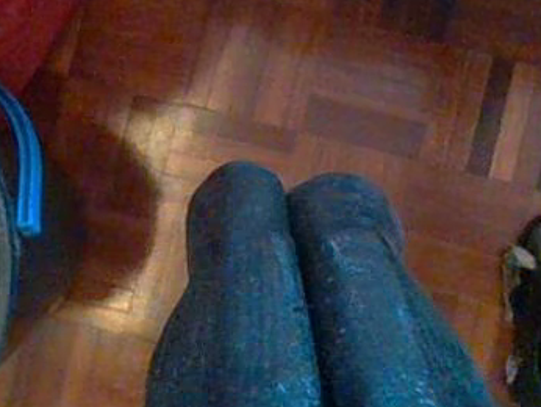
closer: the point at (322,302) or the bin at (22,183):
the point at (322,302)
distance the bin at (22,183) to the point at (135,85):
30 cm
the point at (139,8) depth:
66 cm
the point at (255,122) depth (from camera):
67 cm
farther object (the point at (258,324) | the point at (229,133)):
the point at (229,133)
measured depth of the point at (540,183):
68 cm
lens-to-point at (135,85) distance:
67 cm
